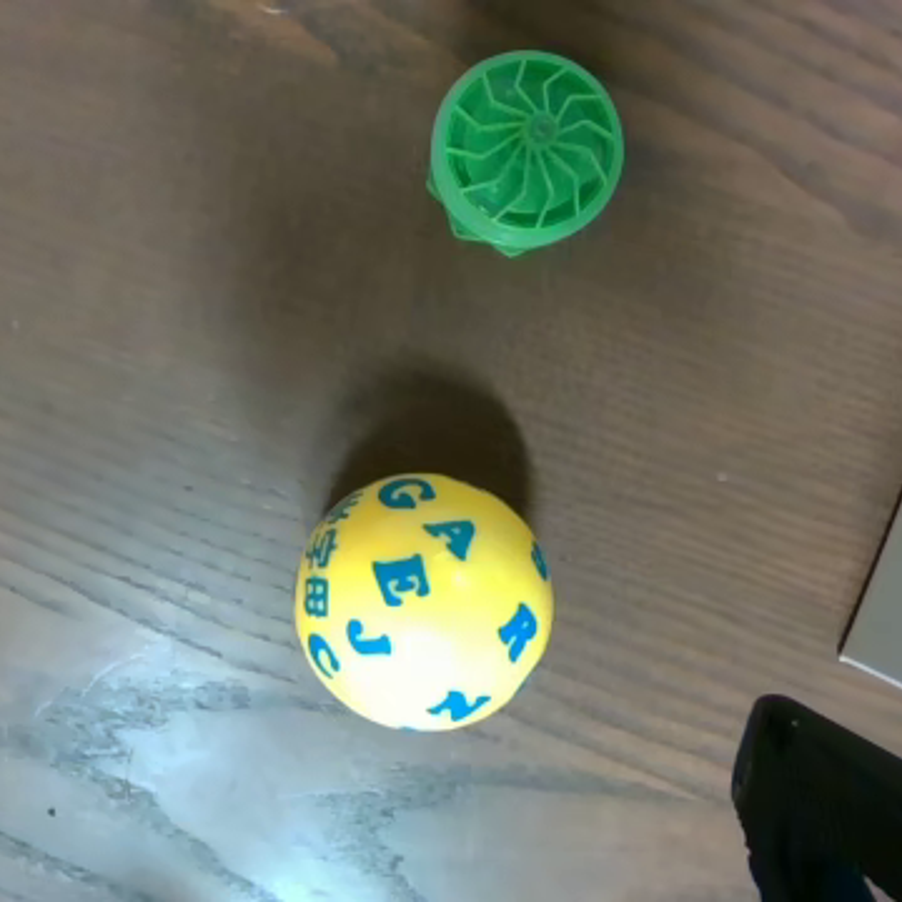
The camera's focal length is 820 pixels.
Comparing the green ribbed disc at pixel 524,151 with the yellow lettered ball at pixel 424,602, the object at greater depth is the green ribbed disc.
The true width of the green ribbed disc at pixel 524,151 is two inches.
